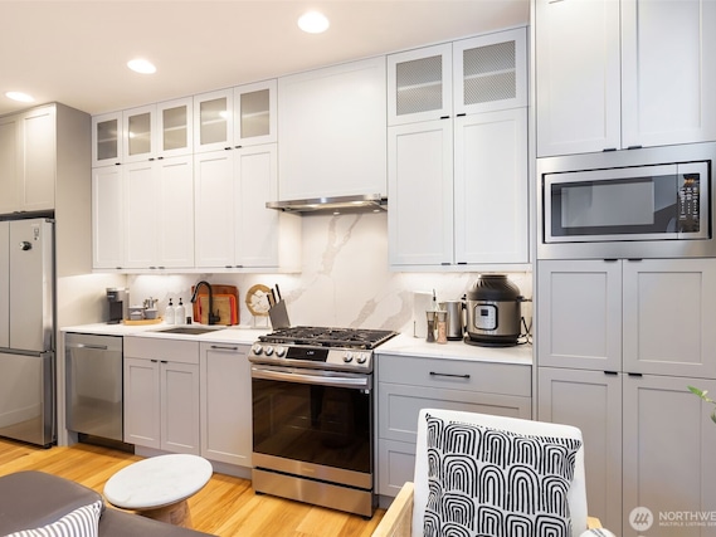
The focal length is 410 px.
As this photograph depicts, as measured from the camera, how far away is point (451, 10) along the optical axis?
214 centimetres

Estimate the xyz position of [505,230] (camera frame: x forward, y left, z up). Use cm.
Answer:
(229, -82, 21)

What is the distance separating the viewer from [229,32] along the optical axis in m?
2.25

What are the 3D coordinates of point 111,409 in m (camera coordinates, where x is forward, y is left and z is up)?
(2.96, 1.84, -1.05)

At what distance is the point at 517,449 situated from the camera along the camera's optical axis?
4.10ft

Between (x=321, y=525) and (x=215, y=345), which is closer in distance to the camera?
(x=321, y=525)

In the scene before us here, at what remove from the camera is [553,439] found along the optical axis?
4.15ft

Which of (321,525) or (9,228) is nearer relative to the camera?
(321,525)

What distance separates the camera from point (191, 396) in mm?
2721

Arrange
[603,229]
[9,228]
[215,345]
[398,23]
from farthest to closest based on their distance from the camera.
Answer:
[9,228]
[215,345]
[398,23]
[603,229]

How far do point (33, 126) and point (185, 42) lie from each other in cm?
185

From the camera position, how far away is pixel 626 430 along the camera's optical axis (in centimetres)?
183

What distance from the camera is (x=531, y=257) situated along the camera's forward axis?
2048 mm

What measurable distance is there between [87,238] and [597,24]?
3.77m

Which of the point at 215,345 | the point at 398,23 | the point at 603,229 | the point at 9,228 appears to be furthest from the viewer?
the point at 9,228

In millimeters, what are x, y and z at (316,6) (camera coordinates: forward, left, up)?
(2056, 213, 1331)

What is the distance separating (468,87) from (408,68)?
0.40 m

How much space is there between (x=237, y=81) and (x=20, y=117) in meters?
1.97

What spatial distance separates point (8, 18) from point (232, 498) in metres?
2.94

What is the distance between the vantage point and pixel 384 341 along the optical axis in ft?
8.15

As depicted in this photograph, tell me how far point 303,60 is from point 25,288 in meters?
2.73

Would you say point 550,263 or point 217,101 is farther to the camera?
point 217,101

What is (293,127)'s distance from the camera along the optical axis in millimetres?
2756
